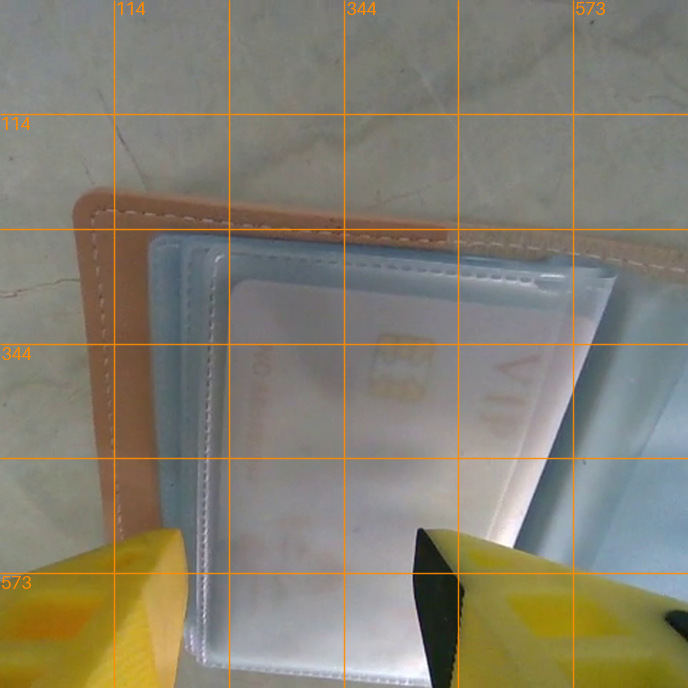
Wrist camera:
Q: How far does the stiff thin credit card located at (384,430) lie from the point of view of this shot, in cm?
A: 9.3 cm
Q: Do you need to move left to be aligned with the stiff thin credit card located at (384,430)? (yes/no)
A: no
